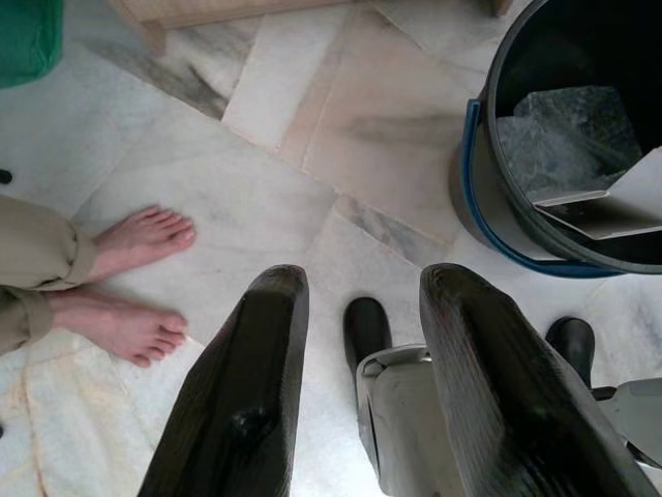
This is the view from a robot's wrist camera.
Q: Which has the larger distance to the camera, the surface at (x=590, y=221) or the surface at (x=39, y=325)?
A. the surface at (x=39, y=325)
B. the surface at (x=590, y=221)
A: A
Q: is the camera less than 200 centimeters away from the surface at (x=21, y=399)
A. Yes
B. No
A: A
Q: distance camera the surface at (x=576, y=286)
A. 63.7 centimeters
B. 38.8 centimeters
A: A
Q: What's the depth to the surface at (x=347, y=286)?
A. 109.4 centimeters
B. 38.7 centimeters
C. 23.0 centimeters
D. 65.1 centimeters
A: D
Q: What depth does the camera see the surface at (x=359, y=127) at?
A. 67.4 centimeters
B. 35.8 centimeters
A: A
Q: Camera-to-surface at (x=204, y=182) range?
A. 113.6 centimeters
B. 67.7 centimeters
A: B
